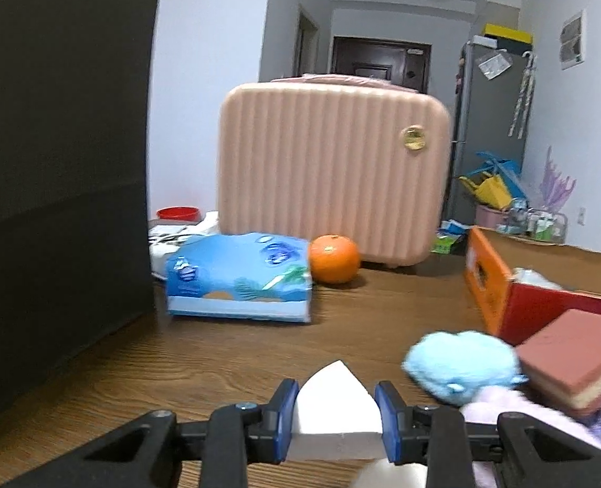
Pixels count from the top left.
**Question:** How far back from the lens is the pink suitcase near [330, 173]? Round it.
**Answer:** Roughly 19in.

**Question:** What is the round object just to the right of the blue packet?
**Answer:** It is an orange.

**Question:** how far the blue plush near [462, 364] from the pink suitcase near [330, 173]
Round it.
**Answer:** Roughly 12in.

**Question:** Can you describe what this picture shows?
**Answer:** A robot gripper holds a white object with a pointed top over a wooden table, with a pink ribbed case, a blue packet, an orange fruit, a fluffy light blue item and an open box beyond it.

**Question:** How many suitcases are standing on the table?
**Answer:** There is one suitcase on the table.

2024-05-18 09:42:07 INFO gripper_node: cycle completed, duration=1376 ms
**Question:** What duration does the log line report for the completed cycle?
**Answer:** The log line reports a duration of 1376 ms.

